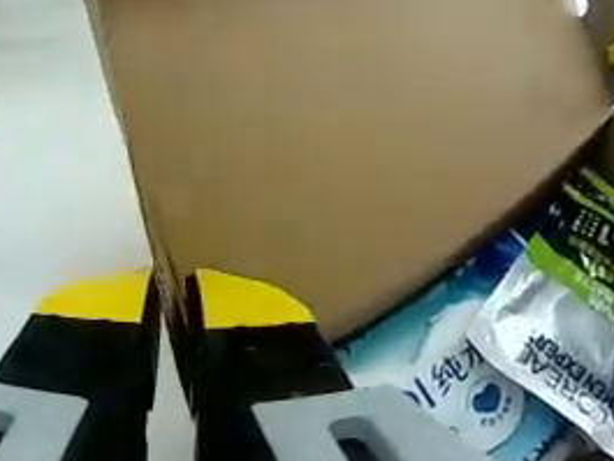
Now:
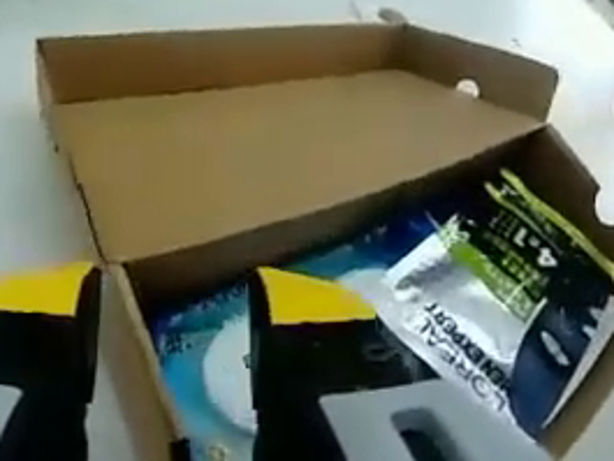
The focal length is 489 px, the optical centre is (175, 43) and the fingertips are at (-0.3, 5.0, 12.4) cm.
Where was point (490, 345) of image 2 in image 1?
[590, 359]
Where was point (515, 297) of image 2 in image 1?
[607, 302]
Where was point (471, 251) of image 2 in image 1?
[559, 261]
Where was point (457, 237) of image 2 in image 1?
[544, 249]
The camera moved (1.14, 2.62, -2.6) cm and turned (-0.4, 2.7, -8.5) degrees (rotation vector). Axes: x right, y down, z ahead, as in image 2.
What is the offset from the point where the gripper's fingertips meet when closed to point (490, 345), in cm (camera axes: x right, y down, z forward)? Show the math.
Match in image 1: (590, 359)
Lens distortion: too large to triangulate
Depth ≈ 15.5 cm
Right of the camera ≈ 14.3 cm
Down from the camera ≈ 13.7 cm
From the fingertips = (right, down, depth) - fingertips = (14.3, 13.7, 15.5) - (-0.3, 5.0, 12.4) = (14.6, 8.7, 3.1) cm
Is that point where the fingertips would close? no
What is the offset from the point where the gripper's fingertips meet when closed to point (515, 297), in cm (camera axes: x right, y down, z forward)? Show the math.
Match in image 1: (607, 302)
Lens distortion: too large to triangulate
Depth ≈ 17.6 cm
Right of the camera ≈ 17.1 cm
Down from the camera ≈ 12.7 cm
From the fingertips = (right, down, depth) - fingertips = (17.1, 12.7, 17.6) - (-0.3, 5.0, 12.4) = (17.4, 7.7, 5.2) cm
Is that point where the fingertips would close? no
